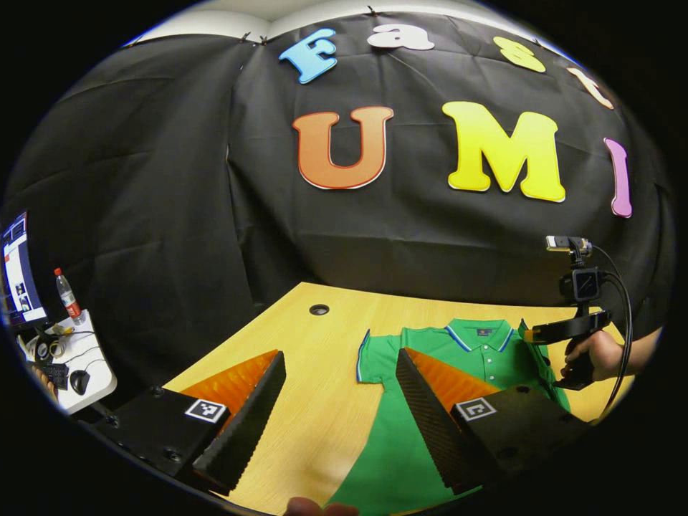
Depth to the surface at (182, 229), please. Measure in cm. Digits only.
55.3
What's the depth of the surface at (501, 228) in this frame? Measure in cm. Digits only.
48.6
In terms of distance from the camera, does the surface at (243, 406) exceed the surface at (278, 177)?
Nope.
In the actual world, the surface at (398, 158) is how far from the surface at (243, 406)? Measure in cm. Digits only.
62.5
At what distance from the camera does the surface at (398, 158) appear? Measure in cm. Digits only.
53.9
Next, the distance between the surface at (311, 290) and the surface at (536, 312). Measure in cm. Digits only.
69.6
